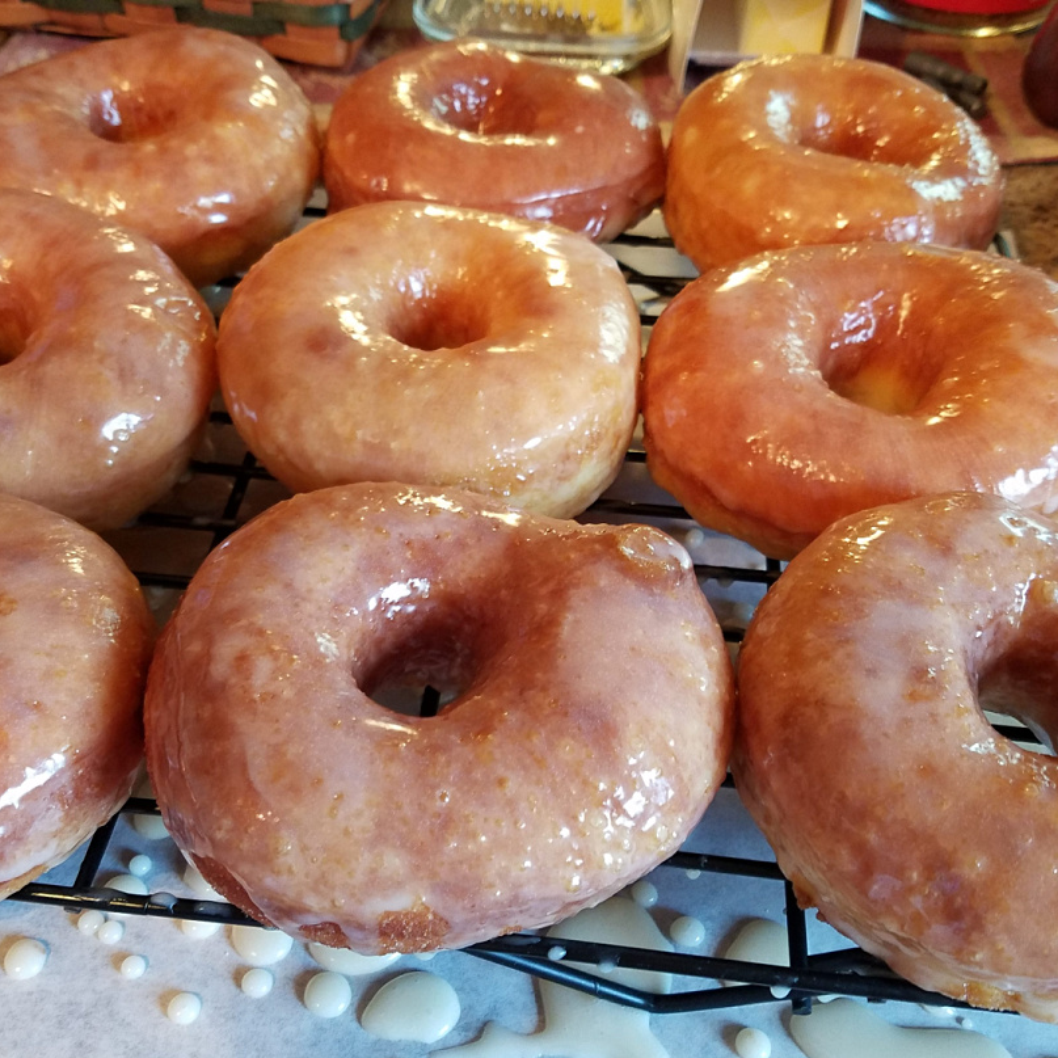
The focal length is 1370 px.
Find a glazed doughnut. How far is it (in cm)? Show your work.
Position in the image: (463, 776)
Opposite edges: (147, 738), (726, 691)
Size in the image = sqrt((726 - 147)^2 + (738 - 691)^2) = 581 px
True size: about 9.2 cm
Depth = focal length * true size / size in the image = 1370 * 9.2 / 581 = 21.7 cm
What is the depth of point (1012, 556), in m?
0.236
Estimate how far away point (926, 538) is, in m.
0.237
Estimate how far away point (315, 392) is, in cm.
27.0
